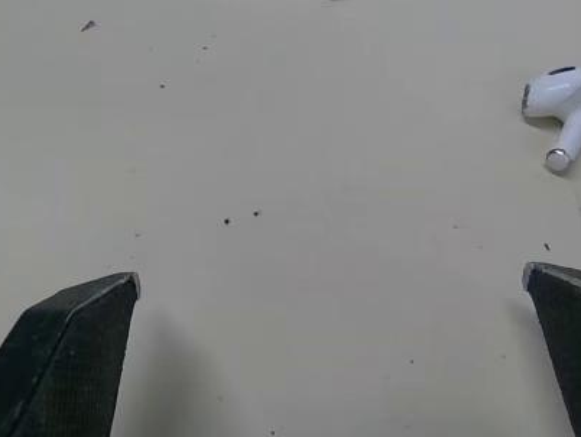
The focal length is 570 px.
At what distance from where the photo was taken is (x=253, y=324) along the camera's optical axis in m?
0.11

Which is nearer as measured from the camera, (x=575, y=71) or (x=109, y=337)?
(x=109, y=337)

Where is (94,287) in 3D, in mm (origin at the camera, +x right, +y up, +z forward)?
(-31, -11, 89)

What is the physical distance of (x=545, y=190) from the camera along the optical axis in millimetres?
138

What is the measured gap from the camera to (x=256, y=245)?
12.6 centimetres

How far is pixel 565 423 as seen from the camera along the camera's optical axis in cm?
9.7

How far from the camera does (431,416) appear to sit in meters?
0.10

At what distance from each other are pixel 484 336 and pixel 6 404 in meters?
0.09

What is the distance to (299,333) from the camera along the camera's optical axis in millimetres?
113

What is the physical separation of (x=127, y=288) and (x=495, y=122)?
0.353ft

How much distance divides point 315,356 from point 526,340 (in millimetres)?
42

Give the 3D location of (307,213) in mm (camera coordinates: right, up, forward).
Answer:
(4, 1, 132)

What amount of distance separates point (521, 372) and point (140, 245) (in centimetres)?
8.3

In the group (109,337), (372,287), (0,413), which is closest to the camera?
(0,413)

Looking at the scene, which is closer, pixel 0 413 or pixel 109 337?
pixel 0 413

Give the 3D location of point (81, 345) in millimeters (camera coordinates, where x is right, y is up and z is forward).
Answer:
(-28, -17, 75)

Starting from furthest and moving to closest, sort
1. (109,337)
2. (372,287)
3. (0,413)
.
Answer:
1. (372,287)
2. (109,337)
3. (0,413)

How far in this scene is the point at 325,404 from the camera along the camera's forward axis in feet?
0.34

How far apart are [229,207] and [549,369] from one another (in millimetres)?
76

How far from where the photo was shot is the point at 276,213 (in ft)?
0.43

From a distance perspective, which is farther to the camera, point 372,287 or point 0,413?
point 372,287

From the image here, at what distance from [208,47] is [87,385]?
0.410 ft

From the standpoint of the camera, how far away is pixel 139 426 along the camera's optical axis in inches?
3.97
